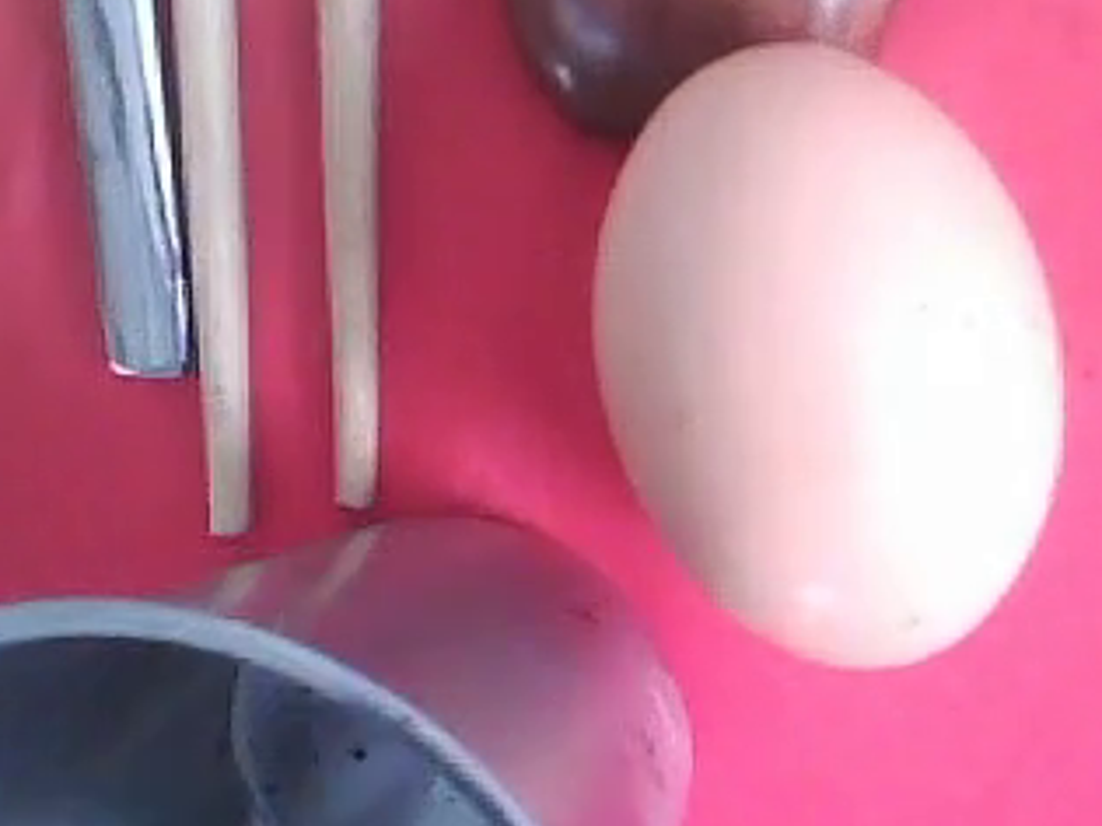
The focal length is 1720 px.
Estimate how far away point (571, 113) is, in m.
0.177
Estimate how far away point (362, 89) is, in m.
0.182
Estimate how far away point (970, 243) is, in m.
0.148
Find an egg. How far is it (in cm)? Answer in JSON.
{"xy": [823, 302], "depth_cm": 14.4}
